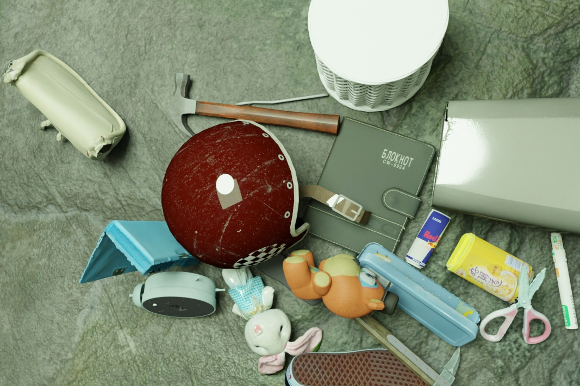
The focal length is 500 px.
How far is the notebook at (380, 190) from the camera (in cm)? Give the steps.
Endpoints: (396, 133), (348, 250)
Real size ~ 21.0 cm
Size in pixels = sqrt((396 - 348)**2 + (250 - 133)**2) = 126 px
Distance = focal length * real size / size in pixels = 500 * 21.0 / 126 = 83.3 cm
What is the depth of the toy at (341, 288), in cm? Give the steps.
Endpoints: (284, 260), (387, 304)
Real size ~ 17.0 cm
Size in pixels = sqrt((387 - 284)**2 + (304 - 260)**2) = 112 px
Distance = focal length * real size / size in pixels = 500 * 17.0 / 112 = 75.9 cm
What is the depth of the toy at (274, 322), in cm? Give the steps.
Endpoints: (227, 268), (273, 374)
Real size ~ 18.9 cm
Size in pixels = sqrt((273 - 227)**2 + (374 - 268)**2) = 116 px
Distance = focal length * real size / size in pixels = 500 * 18.9 / 116 = 81.5 cm
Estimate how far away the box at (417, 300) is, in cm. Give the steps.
Endpoints: (358, 254), (475, 336)
Real size ~ 22.7 cm
Size in pixels = sqrt((475 - 358)**2 + (336 - 254)**2) = 143 px
Distance = focal length * real size / size in pixels = 500 * 22.7 / 143 = 79.4 cm
